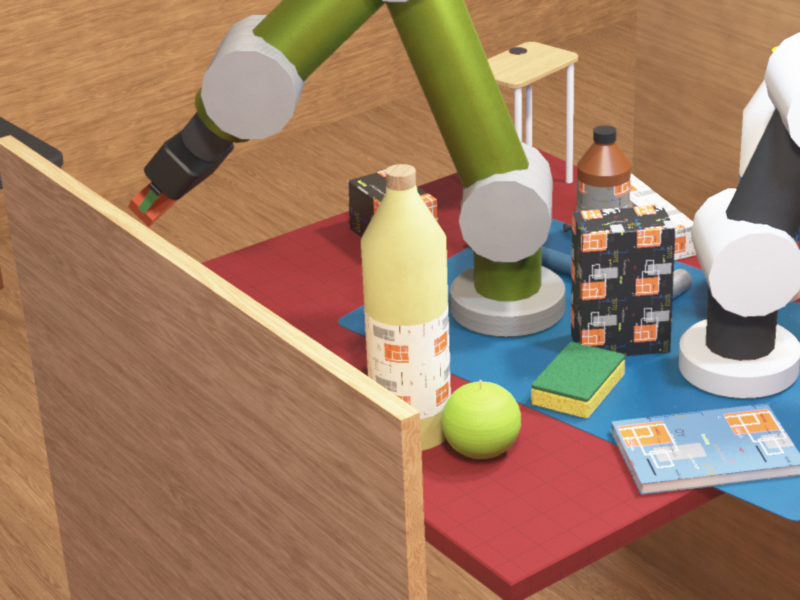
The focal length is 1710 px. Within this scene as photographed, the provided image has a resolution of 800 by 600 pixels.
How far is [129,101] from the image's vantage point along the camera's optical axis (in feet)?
14.295

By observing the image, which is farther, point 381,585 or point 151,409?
point 151,409

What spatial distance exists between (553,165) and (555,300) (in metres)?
0.470

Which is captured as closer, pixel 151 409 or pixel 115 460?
pixel 151 409

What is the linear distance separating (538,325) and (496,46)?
10.527 ft

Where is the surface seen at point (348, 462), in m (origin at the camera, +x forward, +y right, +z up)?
(1.545, -0.047, -0.147)

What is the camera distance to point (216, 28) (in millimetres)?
4453

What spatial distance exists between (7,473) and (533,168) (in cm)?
169.7

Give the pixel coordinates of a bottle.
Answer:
(408, 302)

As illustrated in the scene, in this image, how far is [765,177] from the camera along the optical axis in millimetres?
1812

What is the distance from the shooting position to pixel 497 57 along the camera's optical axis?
2338 mm

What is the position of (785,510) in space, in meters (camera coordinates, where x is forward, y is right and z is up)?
(1.716, 0.387, -0.211)

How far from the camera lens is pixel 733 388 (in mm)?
1893

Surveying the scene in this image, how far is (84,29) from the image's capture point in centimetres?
419.7

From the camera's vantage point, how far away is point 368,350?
1.811 metres

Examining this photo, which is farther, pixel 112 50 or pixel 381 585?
pixel 112 50

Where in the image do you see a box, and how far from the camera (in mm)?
[623,279], 1942 mm

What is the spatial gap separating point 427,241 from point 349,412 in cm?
28.2

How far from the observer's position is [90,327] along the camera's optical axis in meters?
1.954
